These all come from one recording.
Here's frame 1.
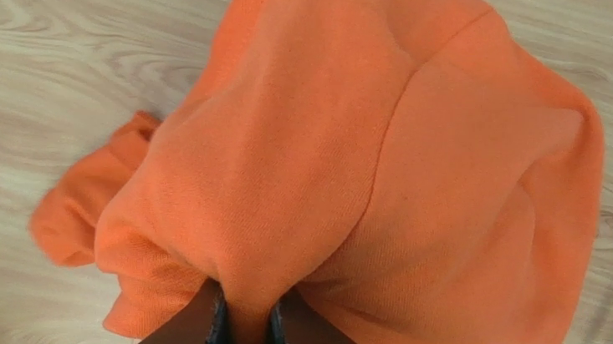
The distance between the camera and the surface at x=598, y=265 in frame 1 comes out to 13.6 in.
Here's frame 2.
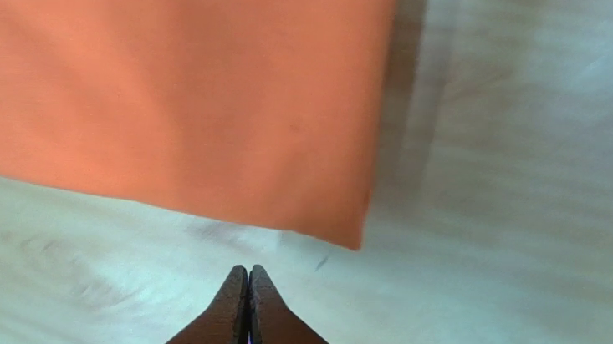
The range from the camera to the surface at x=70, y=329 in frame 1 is 13.7 in.
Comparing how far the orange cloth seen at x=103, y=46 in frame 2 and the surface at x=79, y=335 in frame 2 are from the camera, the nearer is the orange cloth seen at x=103, y=46 in frame 2.
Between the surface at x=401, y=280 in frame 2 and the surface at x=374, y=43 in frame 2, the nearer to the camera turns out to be the surface at x=374, y=43 in frame 2.
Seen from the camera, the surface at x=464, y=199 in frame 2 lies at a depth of 5.5 in.
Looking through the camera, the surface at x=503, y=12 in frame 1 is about 13.8 in away.
